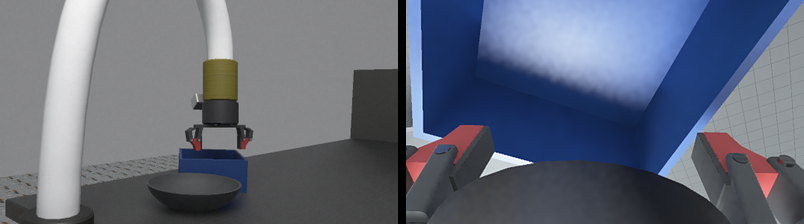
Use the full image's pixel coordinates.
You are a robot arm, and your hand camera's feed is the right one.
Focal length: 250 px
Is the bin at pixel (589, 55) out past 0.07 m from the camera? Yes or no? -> yes
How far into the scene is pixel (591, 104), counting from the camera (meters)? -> roughly 0.180 m
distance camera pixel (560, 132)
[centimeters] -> roughly 15.7 cm
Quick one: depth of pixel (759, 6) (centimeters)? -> roughly 9.9 cm
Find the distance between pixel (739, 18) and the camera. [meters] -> roughly 0.108 m
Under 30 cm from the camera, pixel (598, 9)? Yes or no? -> yes
